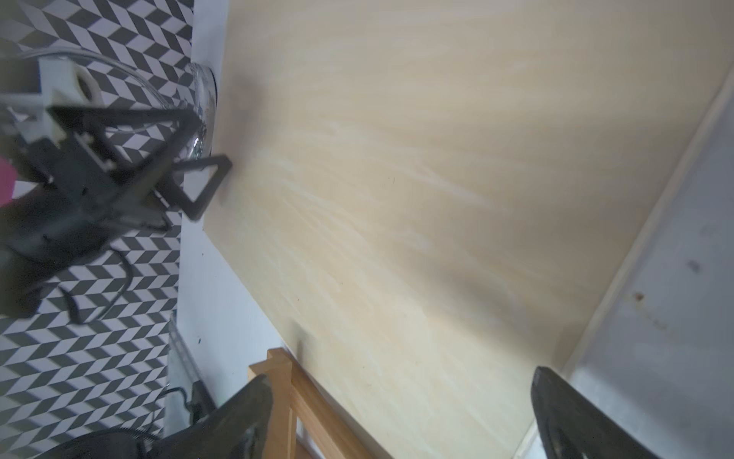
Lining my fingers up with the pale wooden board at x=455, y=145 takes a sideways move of 0.040 metres right.
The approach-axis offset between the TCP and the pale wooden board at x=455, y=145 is 0.077 metres.
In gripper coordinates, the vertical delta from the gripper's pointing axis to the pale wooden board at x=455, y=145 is 0.067 metres up.
